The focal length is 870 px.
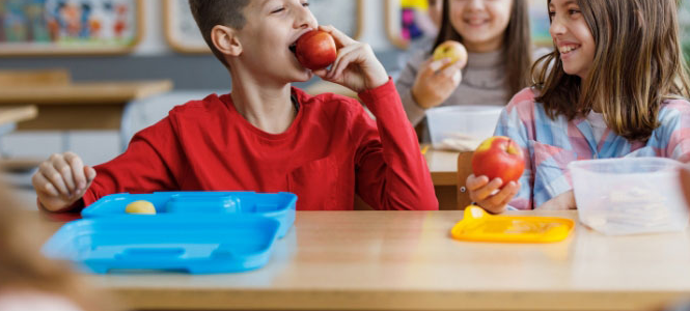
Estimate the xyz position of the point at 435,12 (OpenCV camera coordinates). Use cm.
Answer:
(43, -69, 417)

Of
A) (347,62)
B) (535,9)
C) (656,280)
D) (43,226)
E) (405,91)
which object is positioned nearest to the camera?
(656,280)

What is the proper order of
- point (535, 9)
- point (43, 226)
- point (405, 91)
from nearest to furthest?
point (43, 226), point (405, 91), point (535, 9)

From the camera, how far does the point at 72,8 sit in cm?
537

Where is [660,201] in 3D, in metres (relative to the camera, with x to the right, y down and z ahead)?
(0.46, 0.07, 1.28)

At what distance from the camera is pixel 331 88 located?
4092 mm

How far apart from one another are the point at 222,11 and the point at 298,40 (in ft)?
0.73

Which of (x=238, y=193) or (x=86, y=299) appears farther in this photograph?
(x=238, y=193)

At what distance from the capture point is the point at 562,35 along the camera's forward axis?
5.82ft

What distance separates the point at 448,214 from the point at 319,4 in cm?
385

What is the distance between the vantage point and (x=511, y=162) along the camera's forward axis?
56.6 inches

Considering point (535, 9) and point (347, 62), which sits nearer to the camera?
point (347, 62)

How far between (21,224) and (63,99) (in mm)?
3813

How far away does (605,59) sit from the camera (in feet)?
5.67

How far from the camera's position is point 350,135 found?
5.90 feet

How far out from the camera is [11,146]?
564 cm

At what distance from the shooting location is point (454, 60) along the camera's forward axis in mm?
2584

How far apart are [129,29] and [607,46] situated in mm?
4099

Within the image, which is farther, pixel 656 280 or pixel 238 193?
pixel 238 193

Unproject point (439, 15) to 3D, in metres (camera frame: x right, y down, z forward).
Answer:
(0.44, -0.65, 4.02)

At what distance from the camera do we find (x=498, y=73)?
3084mm

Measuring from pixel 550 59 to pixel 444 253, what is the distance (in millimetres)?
806

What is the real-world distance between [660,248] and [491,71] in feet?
6.35
